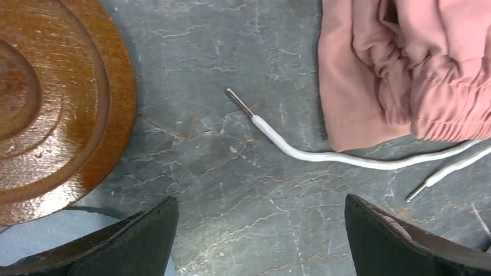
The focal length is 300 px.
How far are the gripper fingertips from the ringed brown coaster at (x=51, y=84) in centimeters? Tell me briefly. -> 10.1 centimeters away.
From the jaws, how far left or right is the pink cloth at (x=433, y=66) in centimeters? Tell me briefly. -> About 7.9 centimeters right.
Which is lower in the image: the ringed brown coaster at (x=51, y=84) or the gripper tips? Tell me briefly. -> The gripper tips are lower in the image.
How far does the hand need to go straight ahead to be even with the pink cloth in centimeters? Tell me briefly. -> About 3.6 centimeters, forward only.
